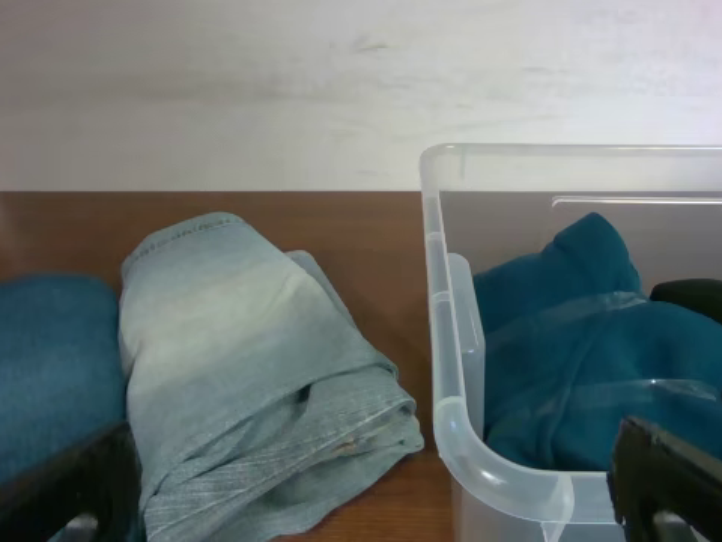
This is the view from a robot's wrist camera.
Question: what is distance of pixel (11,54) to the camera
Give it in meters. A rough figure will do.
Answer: The camera is 0.57 m from pixel (11,54).

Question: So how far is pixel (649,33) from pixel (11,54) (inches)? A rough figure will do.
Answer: Straight line: 28 in.

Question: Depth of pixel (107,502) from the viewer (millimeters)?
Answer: That's 86 mm.

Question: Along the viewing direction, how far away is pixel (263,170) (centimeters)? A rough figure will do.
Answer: Its depth is about 62 cm.

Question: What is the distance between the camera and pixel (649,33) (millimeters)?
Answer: 509 mm or so.

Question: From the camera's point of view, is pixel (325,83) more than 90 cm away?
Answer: No.

